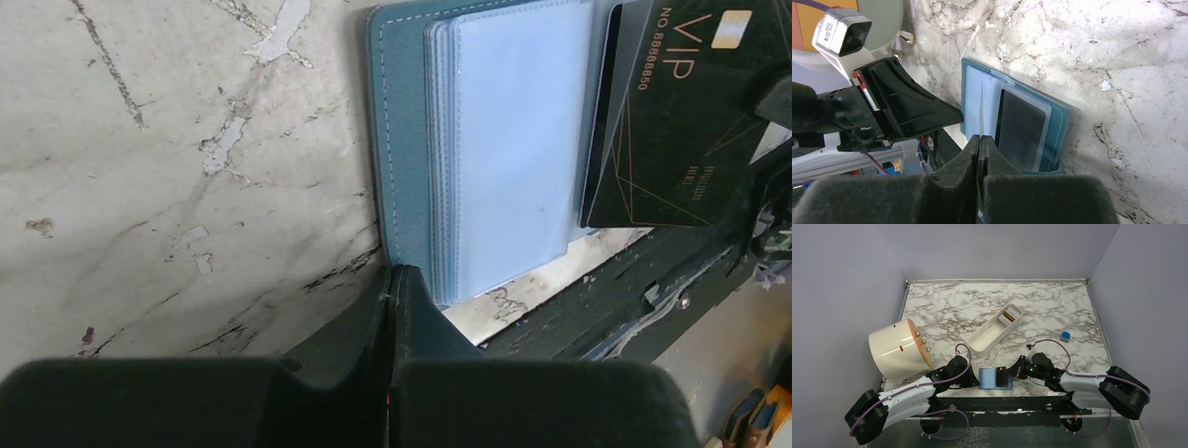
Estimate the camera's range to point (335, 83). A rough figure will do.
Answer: From where the picture was taken, point (335, 83) is about 117 millimetres away.
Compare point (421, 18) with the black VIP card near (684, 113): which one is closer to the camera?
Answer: Measured from the camera, the closer of point (421, 18) and the black VIP card near (684, 113) is point (421, 18).
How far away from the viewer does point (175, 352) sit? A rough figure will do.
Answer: The camera depth at point (175, 352) is 122 millimetres.
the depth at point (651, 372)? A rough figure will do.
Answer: Point (651, 372) has a depth from the camera of 33 millimetres.
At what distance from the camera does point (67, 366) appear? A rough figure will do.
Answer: Point (67, 366) has a depth from the camera of 34 millimetres.
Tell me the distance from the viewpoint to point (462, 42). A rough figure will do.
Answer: Measured from the camera, point (462, 42) is 122 millimetres away.
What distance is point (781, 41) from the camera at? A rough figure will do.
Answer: From where the picture was taken, point (781, 41) is about 140 millimetres away.
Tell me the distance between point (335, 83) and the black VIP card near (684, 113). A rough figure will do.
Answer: Taking depth into account, point (335, 83) and the black VIP card near (684, 113) are 119 millimetres apart.
